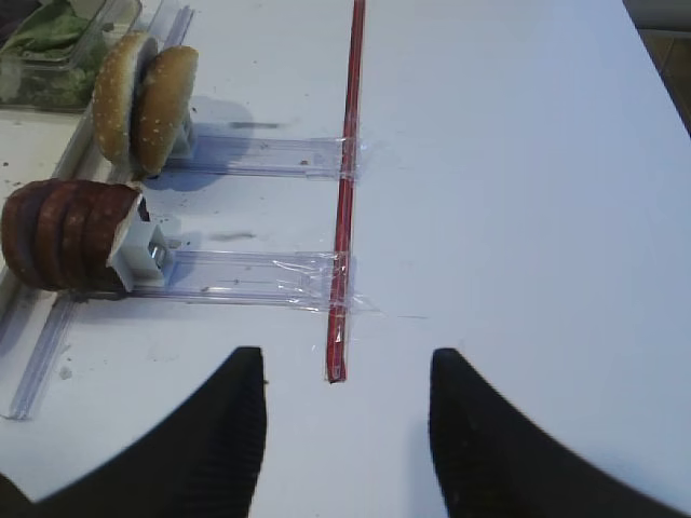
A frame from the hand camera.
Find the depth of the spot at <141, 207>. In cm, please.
28.9 cm.
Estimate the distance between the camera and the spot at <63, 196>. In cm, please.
27.6 cm.
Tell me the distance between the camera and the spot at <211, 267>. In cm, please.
32.6 cm.
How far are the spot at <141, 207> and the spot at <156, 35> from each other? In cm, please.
24.3 cm.
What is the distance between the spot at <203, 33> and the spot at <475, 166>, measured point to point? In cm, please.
27.1 cm.
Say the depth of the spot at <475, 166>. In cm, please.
38.2 cm.
